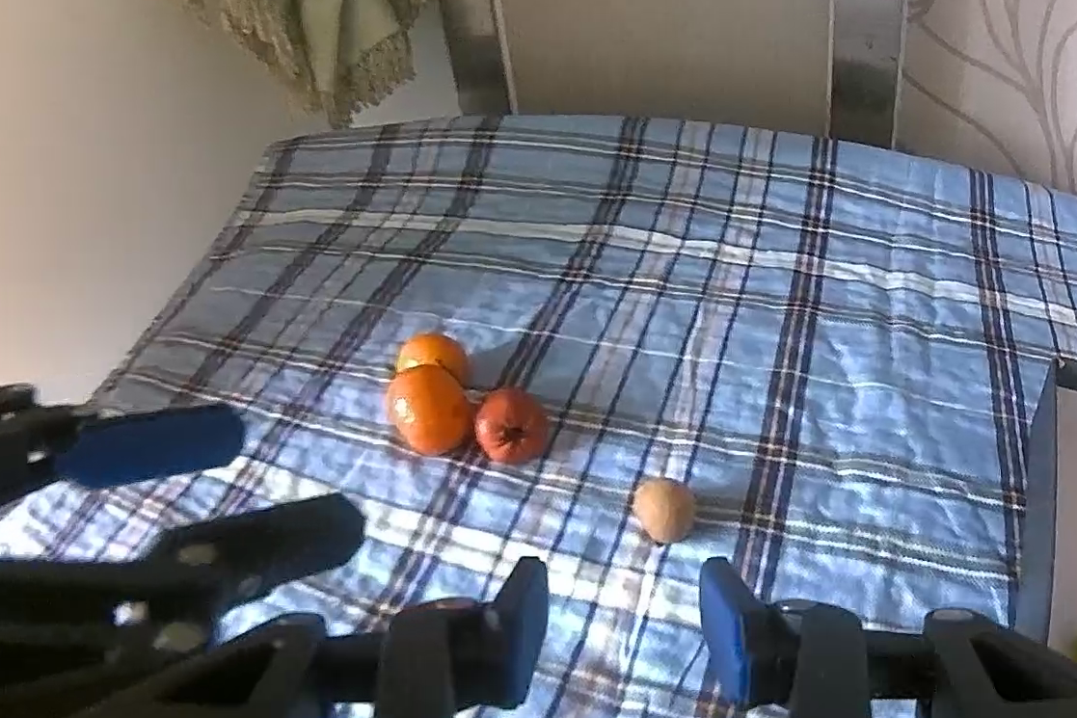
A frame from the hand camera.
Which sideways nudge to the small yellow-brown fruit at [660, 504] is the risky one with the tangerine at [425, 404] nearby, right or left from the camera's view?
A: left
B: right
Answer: A
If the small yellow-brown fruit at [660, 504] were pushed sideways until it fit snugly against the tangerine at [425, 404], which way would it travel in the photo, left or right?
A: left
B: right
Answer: A
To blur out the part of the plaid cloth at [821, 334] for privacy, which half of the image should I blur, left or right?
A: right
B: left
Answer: A
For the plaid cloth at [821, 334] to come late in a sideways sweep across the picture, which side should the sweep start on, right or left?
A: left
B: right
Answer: A
